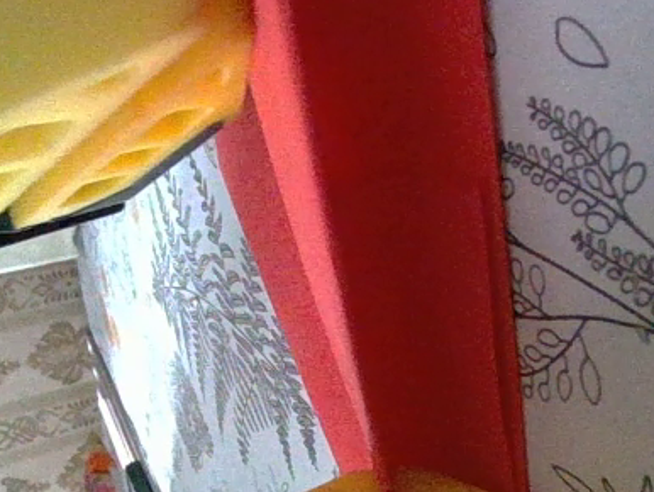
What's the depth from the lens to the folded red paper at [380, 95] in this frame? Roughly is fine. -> 3in
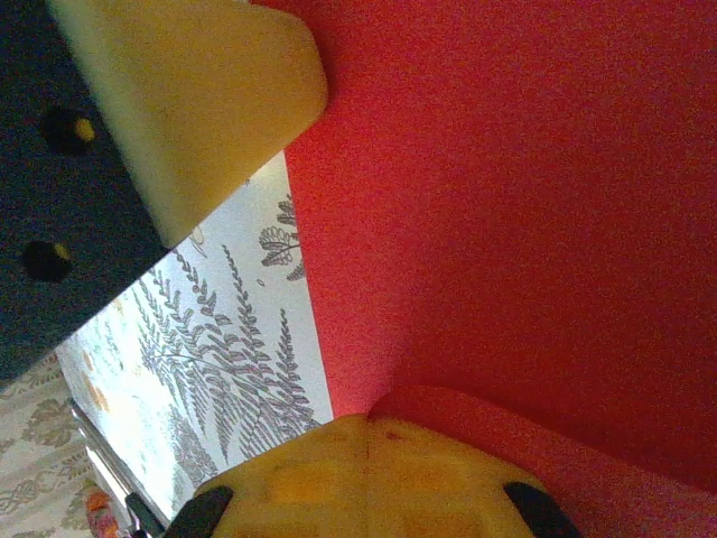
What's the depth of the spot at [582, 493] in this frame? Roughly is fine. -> 3in
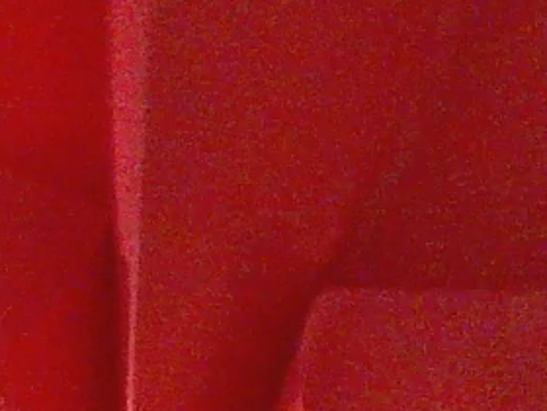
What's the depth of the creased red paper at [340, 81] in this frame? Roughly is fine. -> 4in
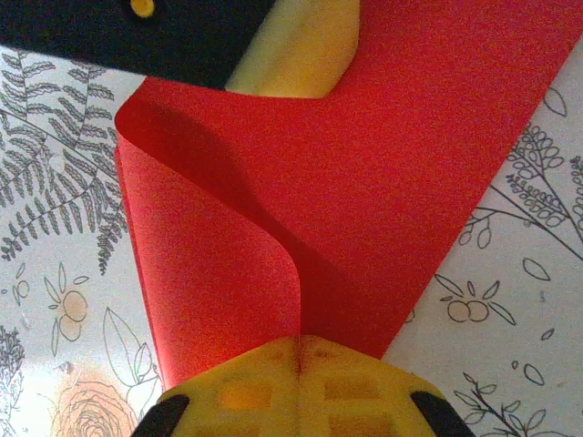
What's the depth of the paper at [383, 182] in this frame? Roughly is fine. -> 3in
